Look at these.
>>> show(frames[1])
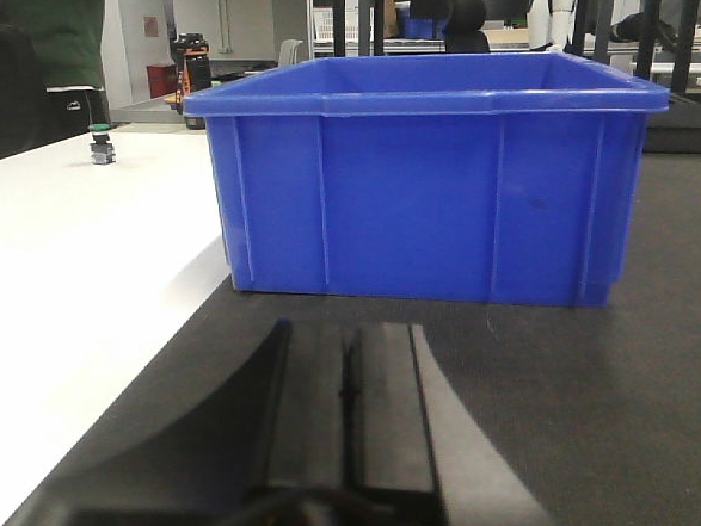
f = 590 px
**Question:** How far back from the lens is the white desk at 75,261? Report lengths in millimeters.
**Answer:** Along the camera's viewing axis, the white desk at 75,261 is 633 mm out.

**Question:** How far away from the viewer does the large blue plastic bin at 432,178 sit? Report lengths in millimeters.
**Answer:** Looking through the camera, the large blue plastic bin at 432,178 is about 443 mm away.

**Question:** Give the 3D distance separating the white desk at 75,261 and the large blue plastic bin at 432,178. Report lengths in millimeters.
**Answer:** Between the white desk at 75,261 and the large blue plastic bin at 432,178, the distance is 410 mm.

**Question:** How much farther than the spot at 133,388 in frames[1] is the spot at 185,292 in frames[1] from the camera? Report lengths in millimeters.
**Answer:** How much farther the spot at 185,292 in frames[1] is than the spot at 133,388 in frames[1] from the camera: 155 mm.

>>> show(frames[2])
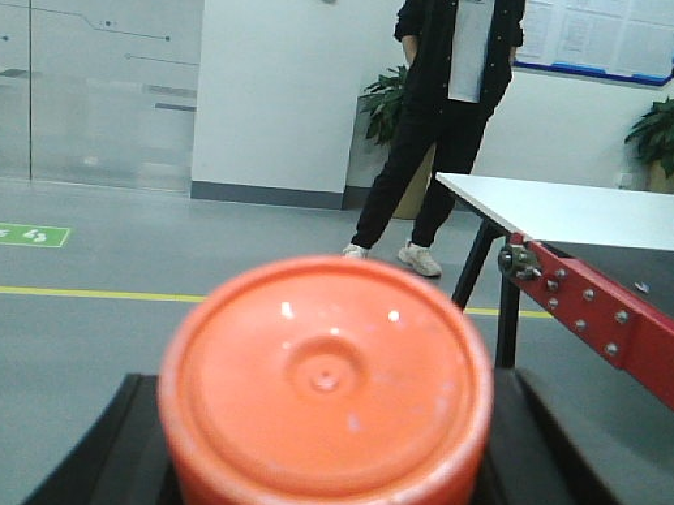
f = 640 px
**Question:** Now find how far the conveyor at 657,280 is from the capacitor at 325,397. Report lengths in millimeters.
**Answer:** The capacitor at 325,397 and the conveyor at 657,280 are 1019 mm apart.

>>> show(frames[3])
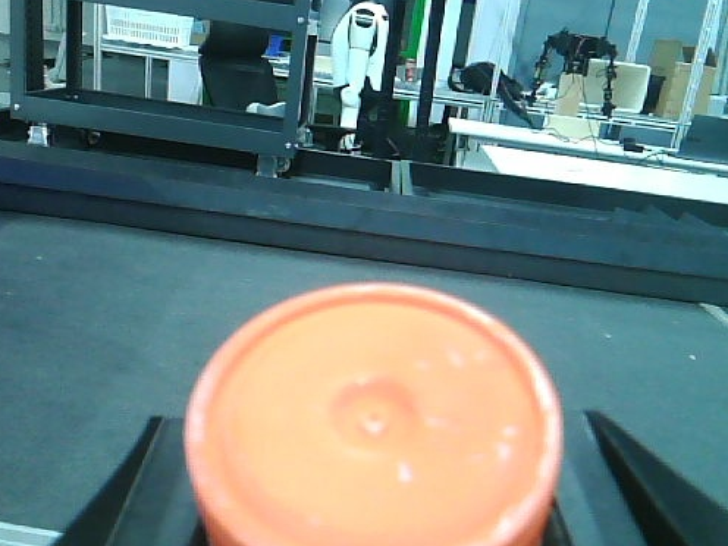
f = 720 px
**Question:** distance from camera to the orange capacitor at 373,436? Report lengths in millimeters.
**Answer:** Seen from the camera, the orange capacitor at 373,436 lies at a depth of 87 mm.

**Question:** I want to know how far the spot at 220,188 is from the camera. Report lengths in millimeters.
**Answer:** The camera is separated from the spot at 220,188 by 1057 mm.

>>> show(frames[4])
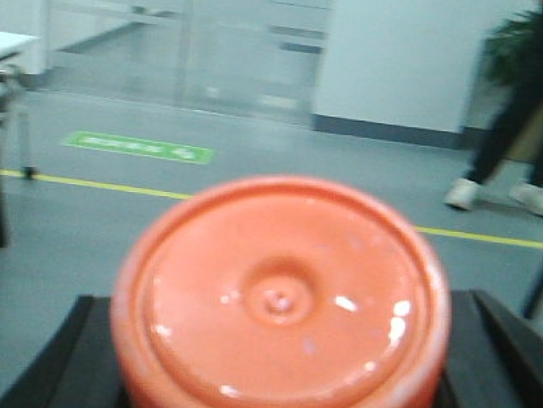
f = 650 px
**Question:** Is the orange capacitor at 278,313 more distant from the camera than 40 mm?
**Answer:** Yes.

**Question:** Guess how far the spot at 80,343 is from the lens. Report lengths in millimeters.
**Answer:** The spot at 80,343 lies at roughly 94 mm from the camera.

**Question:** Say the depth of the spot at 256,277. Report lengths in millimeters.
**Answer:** Looking through the camera, the spot at 256,277 is about 90 mm away.

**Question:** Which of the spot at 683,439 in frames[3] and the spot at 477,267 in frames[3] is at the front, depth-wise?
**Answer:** Out of the spot at 683,439 in frames[3] and the spot at 477,267 in frames[3], closest to the camera is the spot at 683,439 in frames[3].

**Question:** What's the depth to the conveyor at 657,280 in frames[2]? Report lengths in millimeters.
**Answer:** The picture puts the conveyor at 657,280 in frames[2] at a depth of 984 mm.

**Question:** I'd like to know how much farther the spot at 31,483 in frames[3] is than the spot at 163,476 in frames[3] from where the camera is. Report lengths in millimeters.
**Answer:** Seen from the camera, the spot at 31,483 in frames[3] lies further off than the spot at 163,476 in frames[3] by about 417 mm.

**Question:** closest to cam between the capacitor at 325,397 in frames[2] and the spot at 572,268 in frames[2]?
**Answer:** Weighing the capacitor at 325,397 in frames[2] against the spot at 572,268 in frames[2] for camera distance, the nearer is the capacitor at 325,397 in frames[2].

